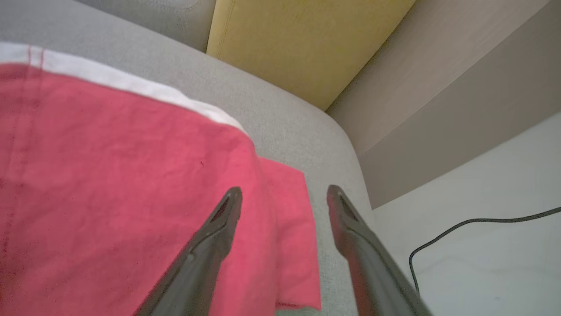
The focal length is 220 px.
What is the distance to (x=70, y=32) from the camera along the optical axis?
22.3 centimetres

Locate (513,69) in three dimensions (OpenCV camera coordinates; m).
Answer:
(0.318, -0.146, 0.276)

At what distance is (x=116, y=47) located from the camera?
0.24 m

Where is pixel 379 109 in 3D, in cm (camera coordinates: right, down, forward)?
(19.3, -12.9, 41.9)

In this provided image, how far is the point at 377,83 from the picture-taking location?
0.44 metres

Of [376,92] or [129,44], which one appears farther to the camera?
[376,92]

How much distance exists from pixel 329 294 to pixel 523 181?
45.6 cm

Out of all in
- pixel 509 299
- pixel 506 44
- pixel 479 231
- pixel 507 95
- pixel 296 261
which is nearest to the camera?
pixel 296 261

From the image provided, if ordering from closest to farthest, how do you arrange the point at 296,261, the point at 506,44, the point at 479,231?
the point at 296,261 < the point at 506,44 < the point at 479,231

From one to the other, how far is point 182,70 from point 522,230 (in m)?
0.62

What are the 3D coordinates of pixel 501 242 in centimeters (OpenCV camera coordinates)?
(42.1, 12.8, 39.4)

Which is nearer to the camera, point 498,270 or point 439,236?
point 498,270

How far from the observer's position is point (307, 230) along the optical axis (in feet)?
0.68

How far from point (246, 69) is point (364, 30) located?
225 mm

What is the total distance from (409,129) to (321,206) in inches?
8.87

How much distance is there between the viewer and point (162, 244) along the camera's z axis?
5.80 inches

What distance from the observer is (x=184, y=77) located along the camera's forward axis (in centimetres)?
27.3

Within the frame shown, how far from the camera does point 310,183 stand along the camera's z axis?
0.29m

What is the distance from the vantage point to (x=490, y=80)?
29.1 centimetres

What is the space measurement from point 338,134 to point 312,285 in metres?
0.30

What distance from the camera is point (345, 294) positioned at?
0.735ft

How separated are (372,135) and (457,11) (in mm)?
225

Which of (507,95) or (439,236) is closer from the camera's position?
(507,95)
